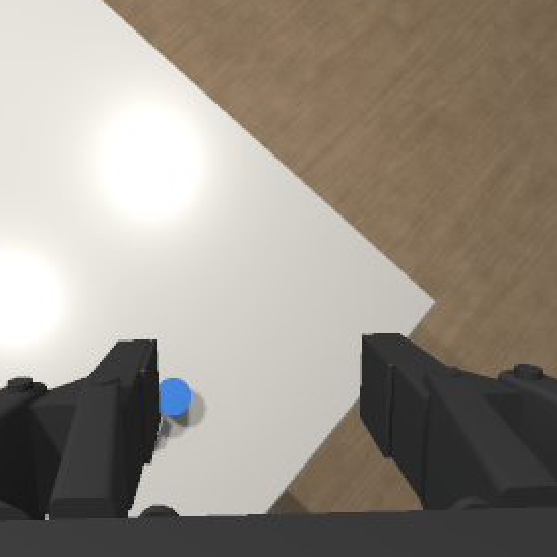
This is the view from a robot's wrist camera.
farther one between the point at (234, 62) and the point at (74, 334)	the point at (234, 62)
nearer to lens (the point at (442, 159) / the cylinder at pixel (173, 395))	the cylinder at pixel (173, 395)
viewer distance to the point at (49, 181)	45.4cm
